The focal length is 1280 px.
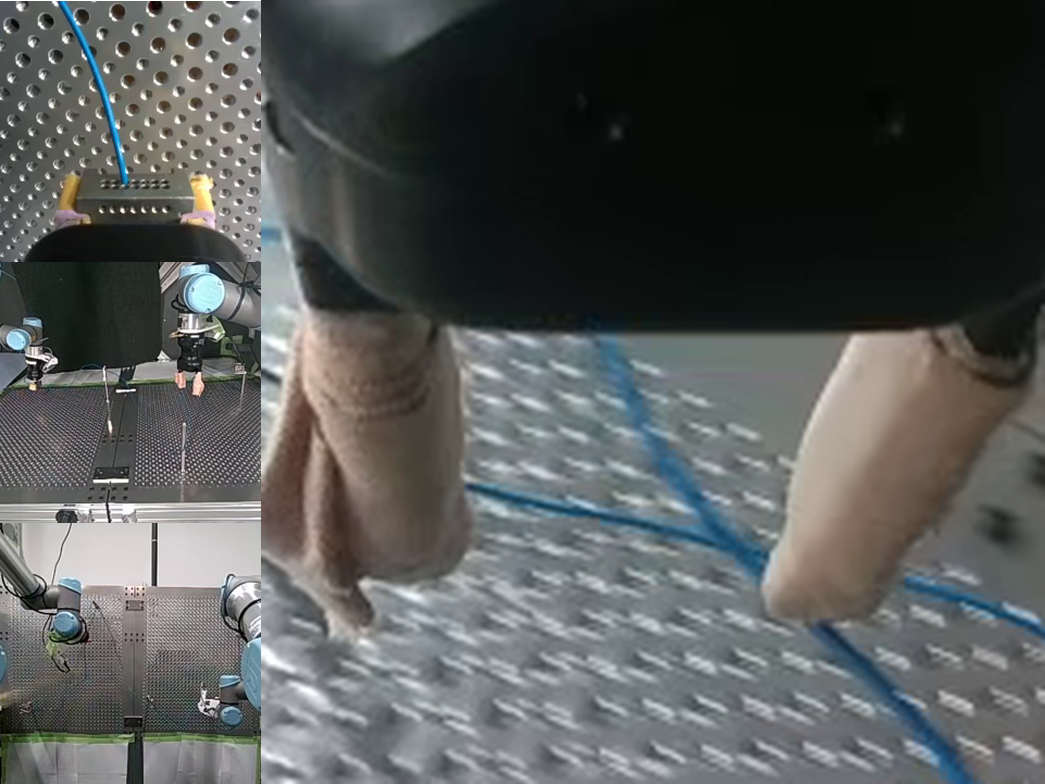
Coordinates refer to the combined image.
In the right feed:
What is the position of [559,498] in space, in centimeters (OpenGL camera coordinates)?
(-2.9, -3.3, -40.0)

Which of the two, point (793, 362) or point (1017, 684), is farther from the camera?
point (793, 362)

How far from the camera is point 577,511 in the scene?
1.304 feet

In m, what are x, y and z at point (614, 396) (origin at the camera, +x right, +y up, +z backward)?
(-0.013, -0.001, -0.432)

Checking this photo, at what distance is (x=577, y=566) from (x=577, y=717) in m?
0.05

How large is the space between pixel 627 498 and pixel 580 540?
2.2cm

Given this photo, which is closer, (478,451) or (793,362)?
(478,451)

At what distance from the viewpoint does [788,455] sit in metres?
0.42

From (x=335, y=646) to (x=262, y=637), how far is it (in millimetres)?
20

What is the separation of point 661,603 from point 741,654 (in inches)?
1.09

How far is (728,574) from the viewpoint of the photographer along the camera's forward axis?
0.39 meters

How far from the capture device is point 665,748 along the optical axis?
347 mm

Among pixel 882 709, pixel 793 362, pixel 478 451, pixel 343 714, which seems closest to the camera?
pixel 343 714

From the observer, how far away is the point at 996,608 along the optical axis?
0.39 m

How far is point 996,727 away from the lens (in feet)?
1.20

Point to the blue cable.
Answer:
[648,417]

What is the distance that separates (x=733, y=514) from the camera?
15.89 inches

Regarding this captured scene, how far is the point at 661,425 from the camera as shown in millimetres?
426
